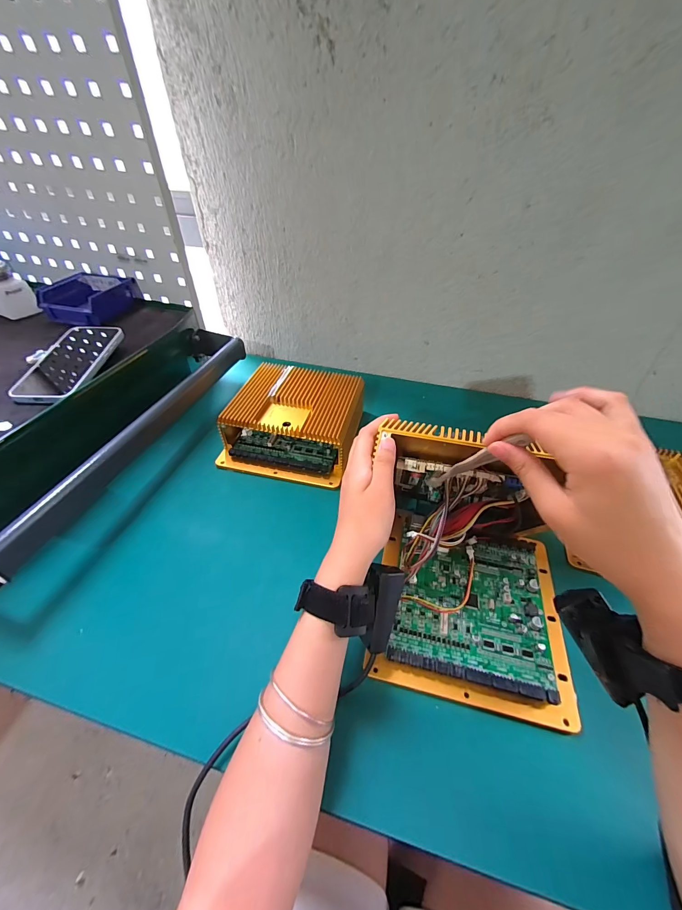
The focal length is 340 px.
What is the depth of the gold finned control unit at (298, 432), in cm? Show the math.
Edge pixels: (221, 411), (355, 434)
True span ≈ 21.2 cm
Span in pixels = √((355 − 221)² + (434 − 411)²) = 136 px
Distance from the camera = focal length × true span ÷ span in pixels = 340 × 21.2 ÷ 136 = 53.0 cm
